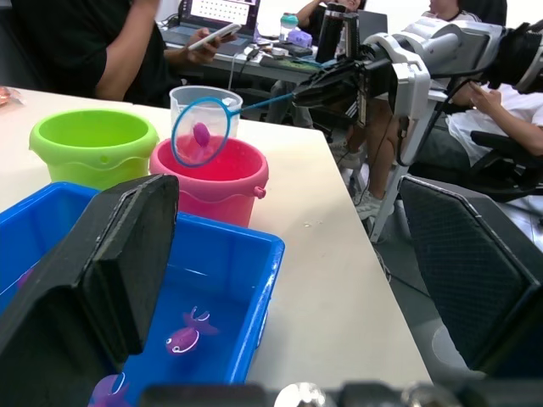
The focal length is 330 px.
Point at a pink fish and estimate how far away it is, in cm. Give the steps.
Location: (183, 339)
Edge pixels: (166, 346), (209, 317)
Apparent span = √((209 − 166)² + (346 − 317)²) = 52 px
True span ≈ 3.7 cm
Depth = focal length × true span / apparent span = 330 × 3.7 / 52 = 23.5 cm
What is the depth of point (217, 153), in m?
0.35
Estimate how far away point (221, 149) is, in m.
0.35
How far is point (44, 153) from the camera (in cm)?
29.4
